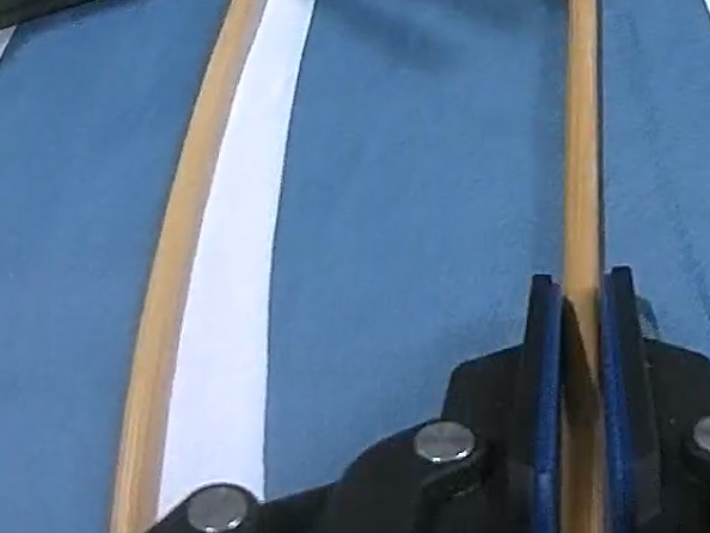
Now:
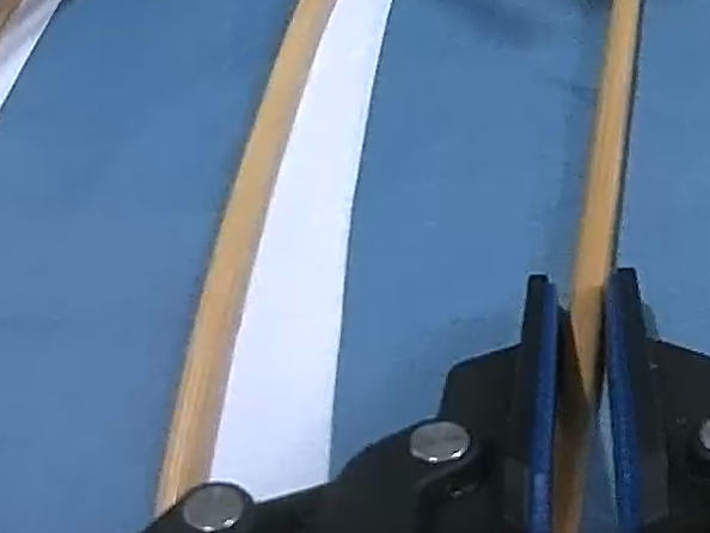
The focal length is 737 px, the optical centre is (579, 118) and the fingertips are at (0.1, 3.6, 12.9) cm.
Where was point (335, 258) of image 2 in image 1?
[259, 303]
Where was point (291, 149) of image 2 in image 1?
[214, 193]
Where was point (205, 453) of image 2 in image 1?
[149, 505]
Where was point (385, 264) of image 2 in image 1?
[307, 306]
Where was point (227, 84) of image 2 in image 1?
[154, 130]
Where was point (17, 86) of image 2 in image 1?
out of view
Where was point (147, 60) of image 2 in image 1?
[81, 111]
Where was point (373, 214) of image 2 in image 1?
[296, 254]
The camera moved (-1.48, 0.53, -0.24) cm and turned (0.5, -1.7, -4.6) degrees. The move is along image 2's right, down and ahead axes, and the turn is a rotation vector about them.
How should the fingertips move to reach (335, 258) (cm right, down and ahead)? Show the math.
Same point in image 1: (259, 303)
Lens distortion: too large to triangulate
Depth by eye: about 14.1 cm
Right of the camera: about -4.9 cm
Down from the camera: about 2.8 cm
From the fingertips = (right, down, depth) - fingertips = (-4.9, 2.8, 14.1) - (0.1, 3.6, 12.9) = (-5.0, -0.8, 1.2) cm
If I closed now, would that point be between the fingertips? no
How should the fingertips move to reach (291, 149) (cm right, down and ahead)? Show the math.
Same point in image 1: (214, 193)
Lens distortion: too large to triangulate
Depth by eye: about 15.9 cm
Right of the camera: about -6.6 cm
Down from the camera: about 0.7 cm
From the fingertips = (right, down, depth) - fingertips = (-6.6, 0.7, 15.9) - (0.1, 3.6, 12.9) = (-6.7, -2.9, 3.0) cm
If I closed now, would that point be between the fingertips? no
